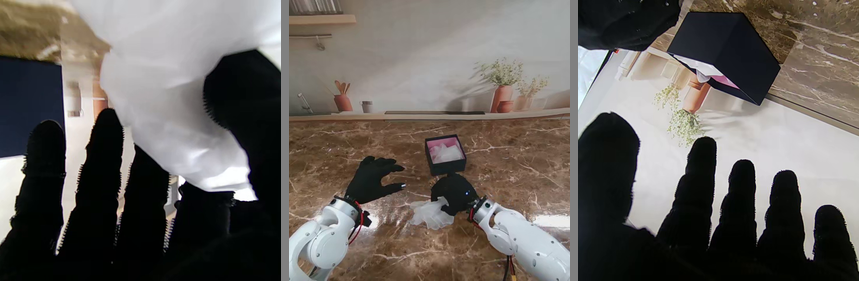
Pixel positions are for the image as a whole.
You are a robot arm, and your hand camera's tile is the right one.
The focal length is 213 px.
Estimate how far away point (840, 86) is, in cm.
31.7
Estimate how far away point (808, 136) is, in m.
0.589
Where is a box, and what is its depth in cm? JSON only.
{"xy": [725, 52], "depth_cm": 27.4}
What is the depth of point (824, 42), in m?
0.238
